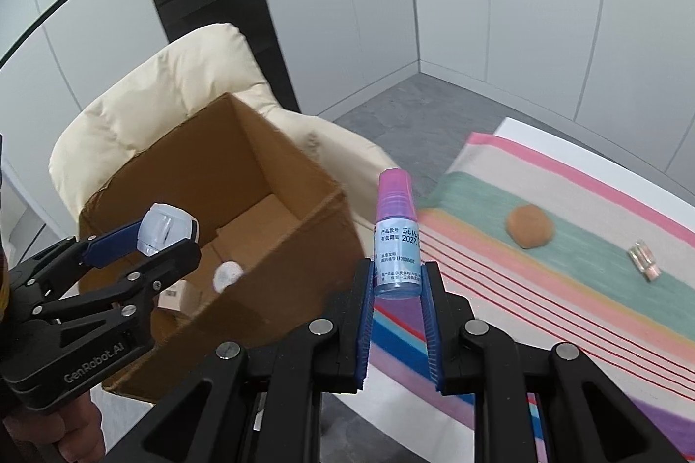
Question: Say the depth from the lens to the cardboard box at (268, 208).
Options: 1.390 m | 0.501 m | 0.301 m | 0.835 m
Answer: 0.501 m

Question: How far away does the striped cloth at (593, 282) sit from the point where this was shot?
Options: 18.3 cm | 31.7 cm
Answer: 31.7 cm

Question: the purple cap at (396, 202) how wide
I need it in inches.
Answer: 0.6 in

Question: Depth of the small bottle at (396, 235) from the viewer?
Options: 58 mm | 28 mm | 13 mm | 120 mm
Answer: 120 mm

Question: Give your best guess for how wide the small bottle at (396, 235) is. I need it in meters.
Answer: 0.018 m

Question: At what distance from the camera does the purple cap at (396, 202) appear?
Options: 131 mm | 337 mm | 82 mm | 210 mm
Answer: 131 mm

